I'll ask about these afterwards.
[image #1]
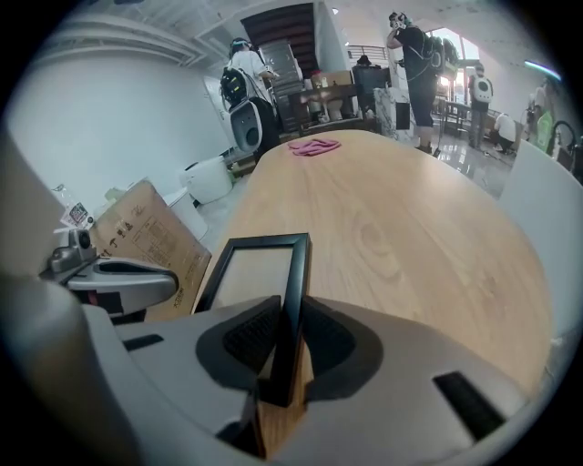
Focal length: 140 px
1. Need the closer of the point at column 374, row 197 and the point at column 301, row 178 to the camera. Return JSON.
{"estimate": "point at column 374, row 197"}
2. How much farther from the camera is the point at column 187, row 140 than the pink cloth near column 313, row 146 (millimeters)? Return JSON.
{"estimate_mm": 1168}
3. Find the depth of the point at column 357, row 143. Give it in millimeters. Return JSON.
{"estimate_mm": 378}
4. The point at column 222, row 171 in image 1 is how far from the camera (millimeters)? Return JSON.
{"estimate_mm": 1485}
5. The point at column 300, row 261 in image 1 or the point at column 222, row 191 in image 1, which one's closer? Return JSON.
{"estimate": "point at column 300, row 261 in image 1"}
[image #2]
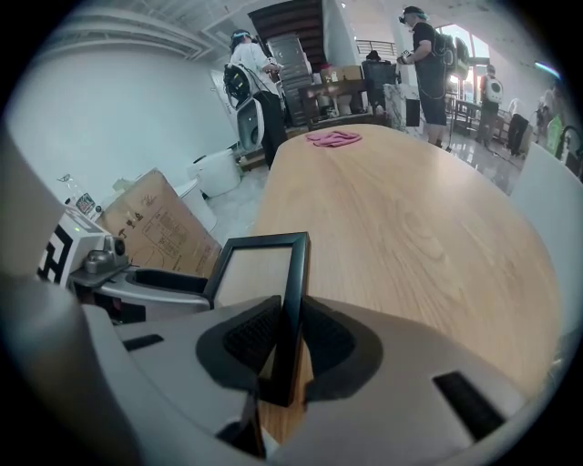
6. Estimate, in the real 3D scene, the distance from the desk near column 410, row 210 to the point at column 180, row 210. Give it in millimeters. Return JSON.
{"estimate_mm": 863}
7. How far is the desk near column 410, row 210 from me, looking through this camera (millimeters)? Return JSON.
{"estimate_mm": 141}
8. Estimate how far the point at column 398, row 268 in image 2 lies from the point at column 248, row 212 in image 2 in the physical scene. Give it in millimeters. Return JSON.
{"estimate_mm": 1129}
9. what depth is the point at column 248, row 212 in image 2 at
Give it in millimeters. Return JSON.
{"estimate_mm": 1121}
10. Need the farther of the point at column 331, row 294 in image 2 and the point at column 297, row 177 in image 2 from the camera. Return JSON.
{"estimate": "point at column 297, row 177 in image 2"}
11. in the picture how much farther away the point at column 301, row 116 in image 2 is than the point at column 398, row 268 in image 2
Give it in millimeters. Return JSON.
{"estimate_mm": 1819}
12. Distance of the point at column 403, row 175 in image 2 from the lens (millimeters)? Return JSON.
{"estimate_mm": 192}
